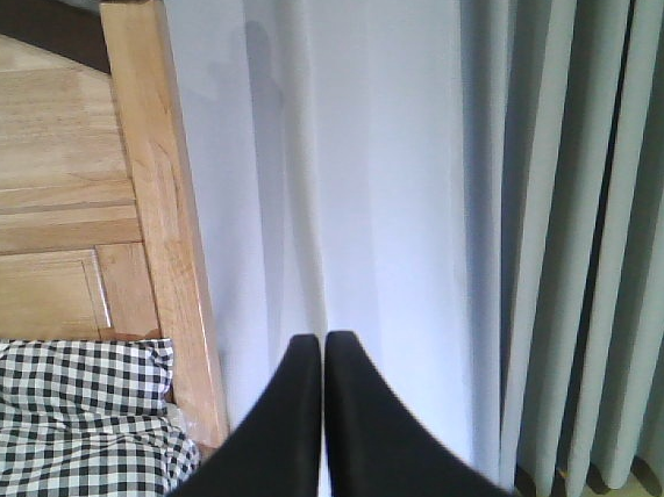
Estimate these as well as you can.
depth from camera for the spot at pixel [181, 458]
a: 75.2 cm
b: 339.0 cm
c: 205.2 cm
d: 124.2 cm
=> a
Give the depth of the spot at pixel [197, 155] relative to the camera.
a: 84.0 cm
b: 266.1 cm
c: 47.2 cm
d: 149.5 cm
=> a
how far away is the spot at pixel [181, 458] from the spot at pixel [197, 155]
a: 66.4 cm
b: 26.3 cm
c: 41.8 cm
=> c
